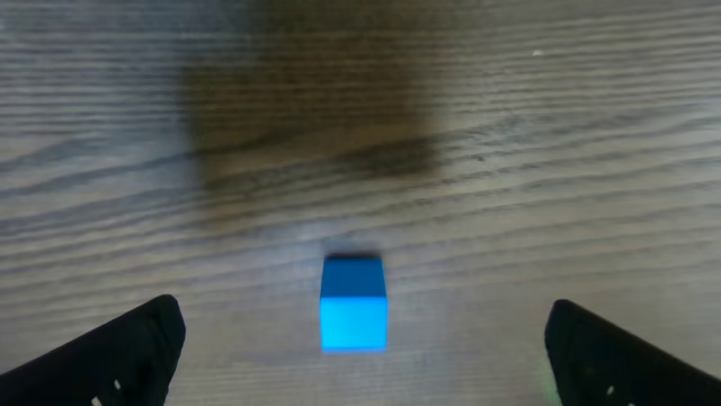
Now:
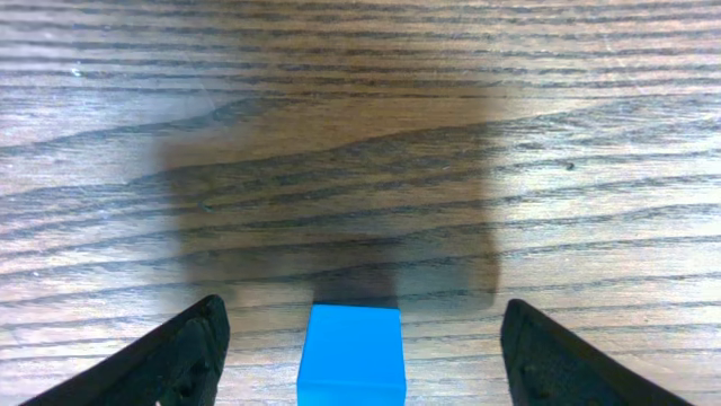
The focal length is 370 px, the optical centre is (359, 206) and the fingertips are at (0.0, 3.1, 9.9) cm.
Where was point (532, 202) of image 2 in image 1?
[460, 182]
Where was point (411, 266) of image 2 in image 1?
[388, 228]
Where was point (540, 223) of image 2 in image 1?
[466, 195]
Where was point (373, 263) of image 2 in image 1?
[362, 227]
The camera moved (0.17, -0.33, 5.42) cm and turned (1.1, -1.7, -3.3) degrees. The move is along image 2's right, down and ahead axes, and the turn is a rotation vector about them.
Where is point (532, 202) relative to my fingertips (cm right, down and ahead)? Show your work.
Same point in image 1: (460, 182)
Lens distortion: small
Without the rotation = (460, 182) rotated by (-1.1, 1.7, 3.3) degrees = (473, 195)
Disparity in x = 473 - 532 = -59 px
Pixels from centre = 473 - 359 = 114 px
Depth = (focal length * move right - pixels from centre * move ahead) / disparity = (370 * 0.17 - 114 * 5.42) / (-59) = (62.9 - 617.88) / (-59) = -554.98 / (-59) = 9.4 cm
Right of the camera = (x - centre x) * depth / focal length = (532 - 359) * 9.4 / 370 = 4.4 cm
Down from the camera = (y - centre y) * depth / focal length = (202 - 206) * 9.4 / 370 = -0.1 cm
From the fingertips = (right, down, depth) - fingertips = (4.4, -0.1, 9.4) - (0.0, 3.1, 9.9) = (4.4, -3.2, -0.5) cm
Between the fingers? no
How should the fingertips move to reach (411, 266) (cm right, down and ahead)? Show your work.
Same point in image 1: (388, 228)
Lens distortion: small
Without the rotation = (388, 228) rotated by (-1.1, 1.7, 3.3) degrees = (398, 237)
Disparity in y = 237 - 266 = -29 px
Pixels from centre = 237 - 206 = 31 px
Depth = (focal length * move down - pixels from centre * move ahead) / disparity = (370 * (-0.33) - 31 * 5.42) / (-29) = (-122.1 - 168.02) / (-29) = -290.12 / (-29) = 10.0 cm
Right of the camera = (x - centre x) * depth / focal length = (411 - 359) * 10.0 / 370 = 1.4 cm
Down from the camera = (y - centre y) * depth / focal length = (266 - 206) * 10.0 / 370 = 1.6 cm
From the fingertips = (right, down, depth) - fingertips = (1.4, 1.6, 10.0) - (0.0, 3.1, 9.9) = (1.4, -1.5, 0.1) cm
Between the fingers? maybe
